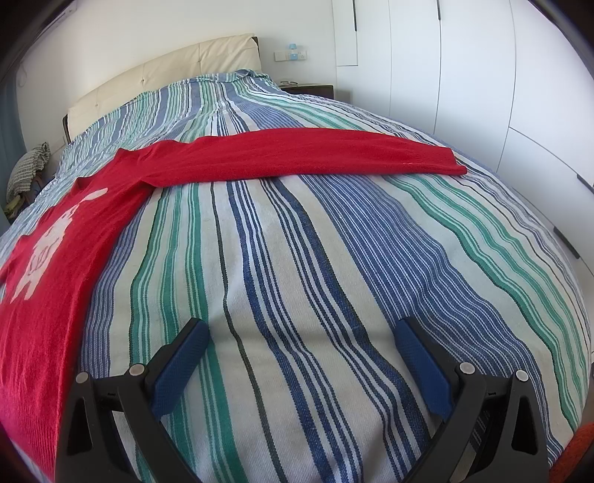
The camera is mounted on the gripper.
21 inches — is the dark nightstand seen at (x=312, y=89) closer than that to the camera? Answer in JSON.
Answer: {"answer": false}
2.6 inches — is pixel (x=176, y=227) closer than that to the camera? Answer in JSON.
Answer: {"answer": false}
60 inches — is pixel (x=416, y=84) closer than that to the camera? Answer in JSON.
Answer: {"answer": true}
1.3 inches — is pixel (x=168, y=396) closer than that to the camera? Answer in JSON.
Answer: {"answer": false}
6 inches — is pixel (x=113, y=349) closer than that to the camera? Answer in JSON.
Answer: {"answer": true}
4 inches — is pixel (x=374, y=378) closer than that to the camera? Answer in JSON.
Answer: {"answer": true}
